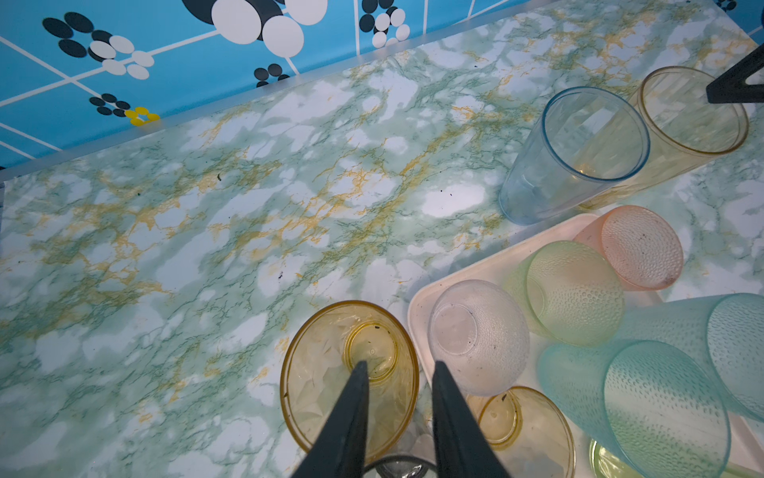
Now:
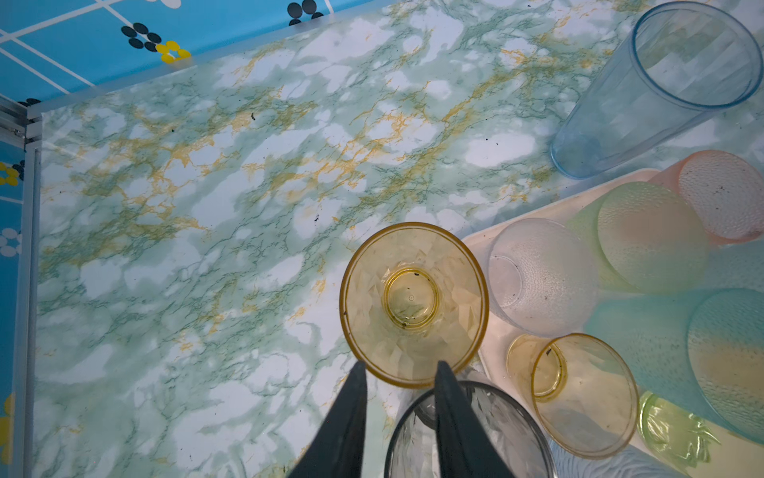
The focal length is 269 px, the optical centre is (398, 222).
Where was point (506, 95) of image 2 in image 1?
[458, 148]
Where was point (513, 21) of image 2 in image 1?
[462, 80]
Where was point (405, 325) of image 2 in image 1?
[367, 379]
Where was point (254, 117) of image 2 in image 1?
[220, 178]
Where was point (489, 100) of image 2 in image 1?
[443, 153]
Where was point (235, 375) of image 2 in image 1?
[196, 444]
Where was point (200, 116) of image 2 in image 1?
[166, 179]
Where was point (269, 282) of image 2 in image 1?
[232, 343]
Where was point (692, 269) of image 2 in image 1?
[611, 321]
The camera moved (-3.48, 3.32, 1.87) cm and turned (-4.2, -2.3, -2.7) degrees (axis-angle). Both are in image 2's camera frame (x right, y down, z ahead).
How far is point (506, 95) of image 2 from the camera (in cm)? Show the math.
Match in image 1: (458, 148)
Lens distortion: small, but non-square pixels can throw off triangulation
Depth ≈ 33.8 cm
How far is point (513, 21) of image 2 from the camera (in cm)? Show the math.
Match in image 1: (462, 80)
Lens distortion: small, but non-square pixels can throw off triangulation
Depth ≈ 36.5 cm
